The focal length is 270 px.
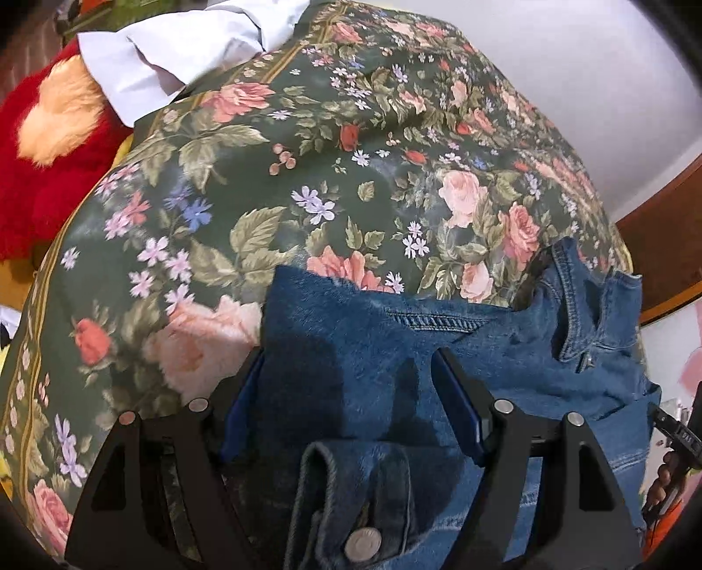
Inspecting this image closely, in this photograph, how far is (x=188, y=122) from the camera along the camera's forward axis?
0.382 feet

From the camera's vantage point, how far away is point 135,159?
97 millimetres

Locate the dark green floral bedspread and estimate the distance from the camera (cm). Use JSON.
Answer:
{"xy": [263, 176], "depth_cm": 13.8}

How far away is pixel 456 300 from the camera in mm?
173

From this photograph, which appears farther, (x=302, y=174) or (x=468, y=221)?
(x=468, y=221)

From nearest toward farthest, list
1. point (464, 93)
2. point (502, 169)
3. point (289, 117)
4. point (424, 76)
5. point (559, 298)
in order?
point (289, 117)
point (559, 298)
point (502, 169)
point (424, 76)
point (464, 93)

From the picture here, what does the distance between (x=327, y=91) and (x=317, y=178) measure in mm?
82

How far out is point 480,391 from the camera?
0.08 m

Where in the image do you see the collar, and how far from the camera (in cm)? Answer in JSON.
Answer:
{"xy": [584, 307], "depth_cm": 16.1}

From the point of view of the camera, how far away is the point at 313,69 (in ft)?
0.66

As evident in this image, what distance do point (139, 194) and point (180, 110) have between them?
0.08 meters

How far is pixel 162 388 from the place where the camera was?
7.9 centimetres

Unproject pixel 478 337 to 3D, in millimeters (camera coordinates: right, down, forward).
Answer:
(79, 34, 153)

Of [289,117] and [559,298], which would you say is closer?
[289,117]

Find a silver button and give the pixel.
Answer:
[363,544]

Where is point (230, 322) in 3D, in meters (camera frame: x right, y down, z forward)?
(-0.055, 0.018, 0.112)

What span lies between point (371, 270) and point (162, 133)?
155 mm

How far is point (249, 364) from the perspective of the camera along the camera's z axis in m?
0.10

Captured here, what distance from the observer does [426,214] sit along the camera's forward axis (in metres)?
0.19

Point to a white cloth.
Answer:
(176, 48)

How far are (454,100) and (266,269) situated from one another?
364 mm

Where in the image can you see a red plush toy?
(48, 145)
